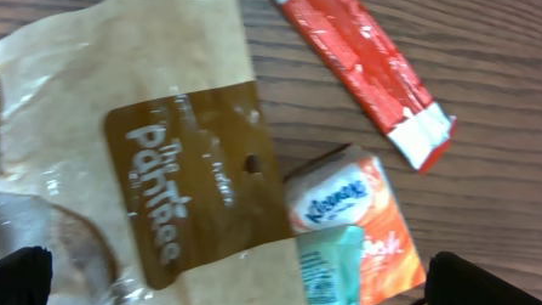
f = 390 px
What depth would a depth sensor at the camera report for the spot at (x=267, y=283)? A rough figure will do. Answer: 7 inches
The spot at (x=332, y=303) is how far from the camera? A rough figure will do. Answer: 7 inches
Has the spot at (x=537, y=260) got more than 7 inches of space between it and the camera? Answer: yes
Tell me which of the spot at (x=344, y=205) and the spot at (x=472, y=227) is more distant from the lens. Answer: the spot at (x=472, y=227)
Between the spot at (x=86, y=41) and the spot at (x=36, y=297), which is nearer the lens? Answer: the spot at (x=36, y=297)
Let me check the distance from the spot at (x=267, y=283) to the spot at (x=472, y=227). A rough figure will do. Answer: 5 inches
